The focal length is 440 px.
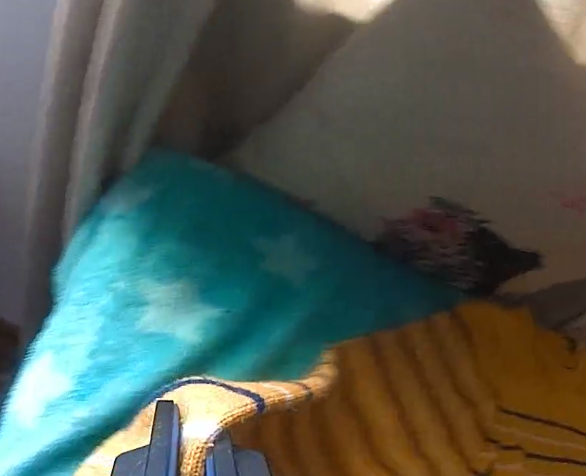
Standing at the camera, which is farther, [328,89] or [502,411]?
[502,411]

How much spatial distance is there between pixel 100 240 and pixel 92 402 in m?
0.125

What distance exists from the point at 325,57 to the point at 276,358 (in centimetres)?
22.7

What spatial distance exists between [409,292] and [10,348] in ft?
2.822

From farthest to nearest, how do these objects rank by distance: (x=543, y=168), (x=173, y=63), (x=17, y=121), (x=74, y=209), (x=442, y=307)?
(x=17, y=121) > (x=442, y=307) > (x=74, y=209) > (x=173, y=63) > (x=543, y=168)

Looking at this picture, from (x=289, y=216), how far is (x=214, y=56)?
15.1 centimetres

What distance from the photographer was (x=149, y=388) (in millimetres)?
225

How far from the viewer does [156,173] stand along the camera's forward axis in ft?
1.139

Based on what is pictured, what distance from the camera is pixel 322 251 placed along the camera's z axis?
1.254 feet

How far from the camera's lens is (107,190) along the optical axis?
33.1 cm

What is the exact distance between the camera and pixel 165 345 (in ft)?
0.813

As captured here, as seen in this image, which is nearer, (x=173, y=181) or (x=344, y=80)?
(x=344, y=80)

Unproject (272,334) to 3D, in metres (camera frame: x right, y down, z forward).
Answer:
(-0.014, 0.066, 0.299)

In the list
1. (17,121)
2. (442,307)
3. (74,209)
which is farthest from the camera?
(17,121)

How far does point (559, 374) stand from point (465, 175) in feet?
1.143

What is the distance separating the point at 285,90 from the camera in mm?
343

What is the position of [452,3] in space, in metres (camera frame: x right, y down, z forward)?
(0.103, -0.141, 0.226)

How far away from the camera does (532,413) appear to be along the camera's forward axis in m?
0.390

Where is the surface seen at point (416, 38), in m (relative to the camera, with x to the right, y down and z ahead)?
(0.083, -0.126, 0.251)

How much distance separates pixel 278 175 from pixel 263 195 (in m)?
0.023

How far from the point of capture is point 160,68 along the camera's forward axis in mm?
301

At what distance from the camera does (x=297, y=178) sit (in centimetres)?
37.5

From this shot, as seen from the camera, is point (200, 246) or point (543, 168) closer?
point (543, 168)
